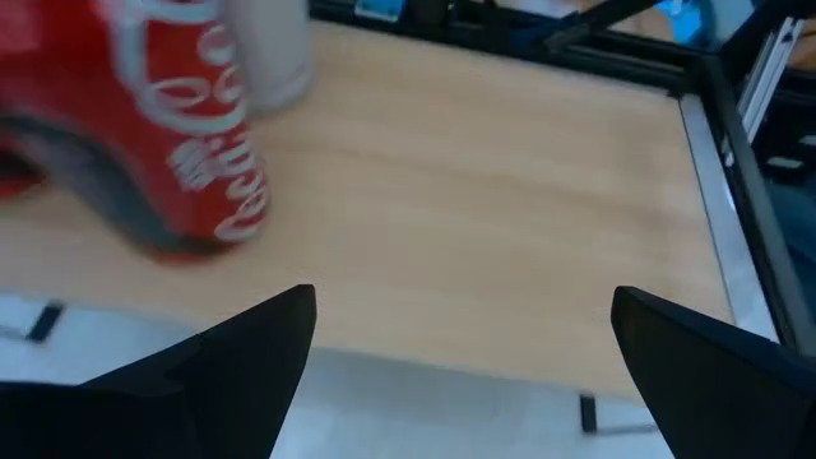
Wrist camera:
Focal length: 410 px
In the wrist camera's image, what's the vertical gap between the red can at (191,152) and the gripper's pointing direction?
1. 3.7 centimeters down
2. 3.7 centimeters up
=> 2. 3.7 centimeters up
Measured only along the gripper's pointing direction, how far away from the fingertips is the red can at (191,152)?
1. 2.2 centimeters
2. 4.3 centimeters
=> 1. 2.2 centimeters
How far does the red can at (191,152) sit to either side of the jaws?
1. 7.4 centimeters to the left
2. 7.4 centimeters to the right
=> 1. 7.4 centimeters to the left
